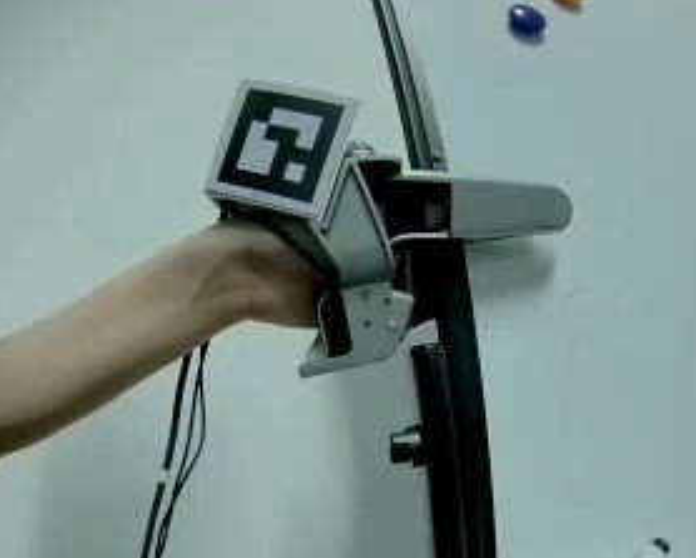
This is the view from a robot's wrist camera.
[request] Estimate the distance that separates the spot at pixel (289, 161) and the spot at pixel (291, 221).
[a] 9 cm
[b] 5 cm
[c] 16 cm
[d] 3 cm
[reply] [d] 3 cm
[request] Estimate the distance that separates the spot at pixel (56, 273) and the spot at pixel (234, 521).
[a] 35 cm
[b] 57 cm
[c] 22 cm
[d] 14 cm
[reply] [b] 57 cm
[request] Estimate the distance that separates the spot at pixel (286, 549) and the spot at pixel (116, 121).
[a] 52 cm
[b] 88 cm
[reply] [b] 88 cm
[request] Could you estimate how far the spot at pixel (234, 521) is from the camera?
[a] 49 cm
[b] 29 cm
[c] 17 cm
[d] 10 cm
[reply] [a] 49 cm
